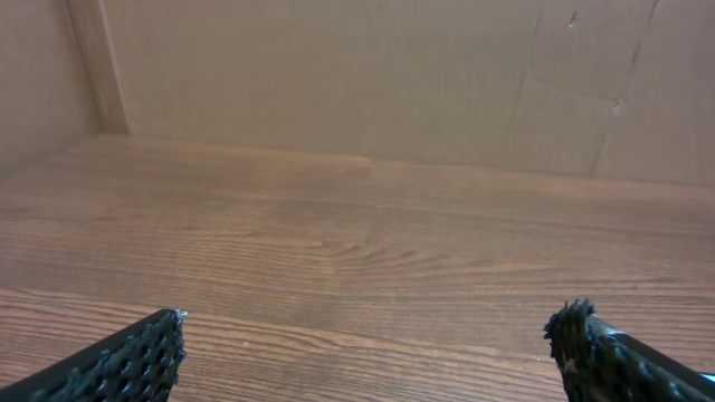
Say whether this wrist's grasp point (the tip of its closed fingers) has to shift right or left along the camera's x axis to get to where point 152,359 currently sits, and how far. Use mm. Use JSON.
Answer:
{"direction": "left", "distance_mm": 46}

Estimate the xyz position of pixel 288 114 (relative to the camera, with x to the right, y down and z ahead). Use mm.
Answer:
(-117, -147, 609)

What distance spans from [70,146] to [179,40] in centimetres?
26.7

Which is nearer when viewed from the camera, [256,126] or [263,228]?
[263,228]

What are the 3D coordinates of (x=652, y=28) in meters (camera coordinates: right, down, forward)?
(0.408, -0.240, 0.498)

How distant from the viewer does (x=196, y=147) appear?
63.2 centimetres

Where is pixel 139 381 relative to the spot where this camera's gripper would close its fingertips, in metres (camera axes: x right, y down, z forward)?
(-0.047, 0.006, -0.016)

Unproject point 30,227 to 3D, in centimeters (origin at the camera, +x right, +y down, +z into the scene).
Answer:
(-37.8, 2.9, 41.5)

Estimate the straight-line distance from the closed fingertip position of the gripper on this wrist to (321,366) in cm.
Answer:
20.3

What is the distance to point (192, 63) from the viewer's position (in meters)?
0.588

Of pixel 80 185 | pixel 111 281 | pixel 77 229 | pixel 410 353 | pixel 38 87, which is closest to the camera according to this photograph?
pixel 410 353

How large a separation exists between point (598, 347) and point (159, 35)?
68.6 cm

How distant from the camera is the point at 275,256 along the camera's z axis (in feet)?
1.270

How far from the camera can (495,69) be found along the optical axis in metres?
0.545

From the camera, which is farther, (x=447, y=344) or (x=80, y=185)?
(x=80, y=185)

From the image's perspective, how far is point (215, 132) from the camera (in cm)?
63.9

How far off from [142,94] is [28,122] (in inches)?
6.38

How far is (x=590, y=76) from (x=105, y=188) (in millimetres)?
716

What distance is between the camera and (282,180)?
0.539 m

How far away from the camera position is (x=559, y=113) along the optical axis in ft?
1.847

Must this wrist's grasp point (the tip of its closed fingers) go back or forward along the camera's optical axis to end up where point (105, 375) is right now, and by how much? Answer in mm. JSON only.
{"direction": "back", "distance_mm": 28}

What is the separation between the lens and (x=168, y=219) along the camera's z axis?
0.439m

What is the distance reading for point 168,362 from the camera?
0.088 m

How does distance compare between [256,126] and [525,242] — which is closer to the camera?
[525,242]

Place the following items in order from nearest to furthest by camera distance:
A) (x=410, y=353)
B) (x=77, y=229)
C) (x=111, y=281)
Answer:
(x=410, y=353) < (x=111, y=281) < (x=77, y=229)

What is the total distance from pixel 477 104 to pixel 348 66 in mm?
212

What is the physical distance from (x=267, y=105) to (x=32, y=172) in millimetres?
356
